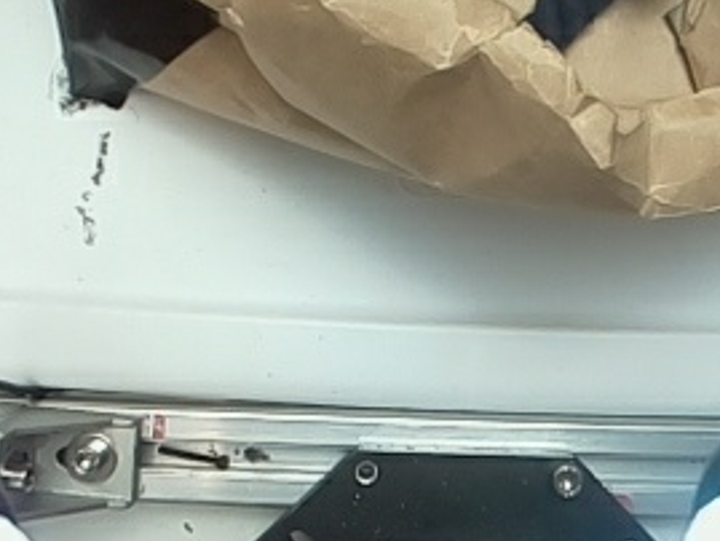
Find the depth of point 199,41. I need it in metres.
0.253 m
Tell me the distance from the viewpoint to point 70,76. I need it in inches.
11.4 in
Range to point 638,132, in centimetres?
19.2 cm
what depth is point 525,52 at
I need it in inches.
7.3 in
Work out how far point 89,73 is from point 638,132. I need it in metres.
0.181 m
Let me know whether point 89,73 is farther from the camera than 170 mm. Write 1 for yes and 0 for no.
1
